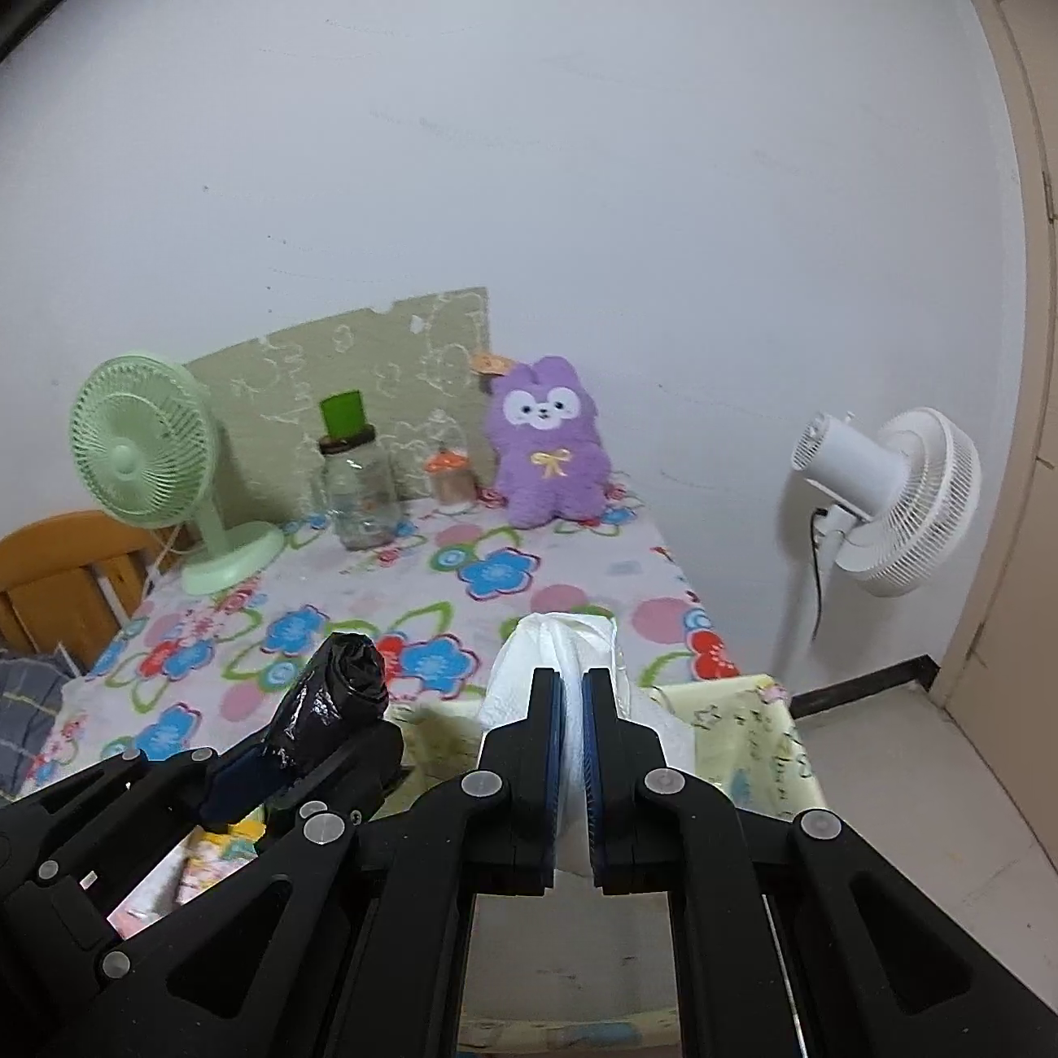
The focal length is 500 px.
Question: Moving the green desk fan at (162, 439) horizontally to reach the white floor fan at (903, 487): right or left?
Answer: right

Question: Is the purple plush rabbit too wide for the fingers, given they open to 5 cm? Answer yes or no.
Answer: Yes.

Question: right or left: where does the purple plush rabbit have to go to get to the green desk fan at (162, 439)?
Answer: left

